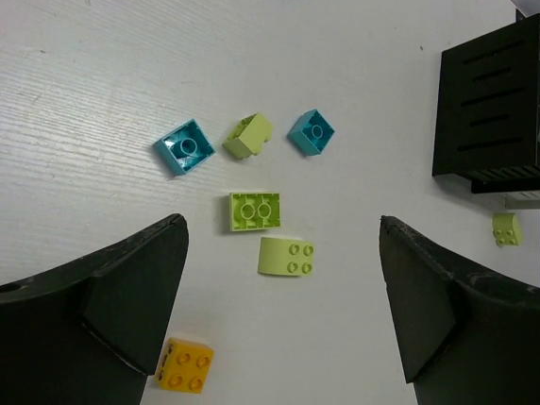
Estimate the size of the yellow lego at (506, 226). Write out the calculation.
Real span ≈ 4.9 cm
Edge pixels: (506, 214), (508, 245)
Span in pixels = √((508 − 506)² + (245 − 214)²) = 31 px
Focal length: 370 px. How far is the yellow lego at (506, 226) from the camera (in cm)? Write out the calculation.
Distance from the camera = focal length × real span ÷ span in pixels = 370 × 4.9 ÷ 31 = 58.5 cm
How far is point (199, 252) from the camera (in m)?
0.31
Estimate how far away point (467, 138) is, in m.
0.47
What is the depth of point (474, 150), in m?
0.46
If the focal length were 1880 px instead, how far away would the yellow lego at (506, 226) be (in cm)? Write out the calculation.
Distance from the camera = focal length × real span ÷ span in pixels = 1880 × 4.9 ÷ 31 = 297.2 cm
